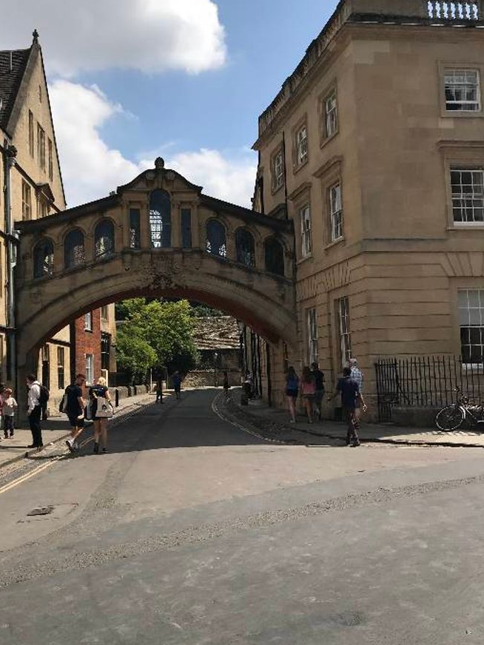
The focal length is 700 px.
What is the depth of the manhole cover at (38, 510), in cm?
916.4
